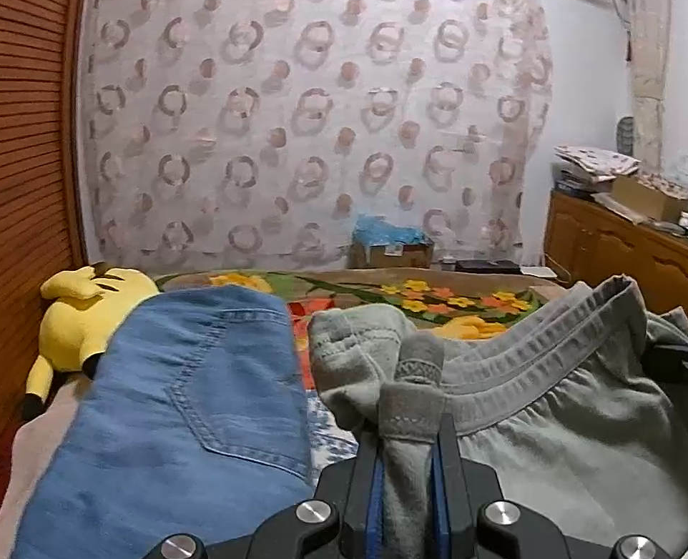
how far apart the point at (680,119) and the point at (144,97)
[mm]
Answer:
Roughly 2482 millimeters.
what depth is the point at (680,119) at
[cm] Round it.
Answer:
Roughly 157 centimeters.
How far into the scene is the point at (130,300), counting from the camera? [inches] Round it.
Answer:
Roughly 37 inches.
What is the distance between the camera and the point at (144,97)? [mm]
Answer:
Roughly 1740 millimeters.
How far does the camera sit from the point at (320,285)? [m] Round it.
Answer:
Roughly 1.36 meters.
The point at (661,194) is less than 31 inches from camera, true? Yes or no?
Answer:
No.
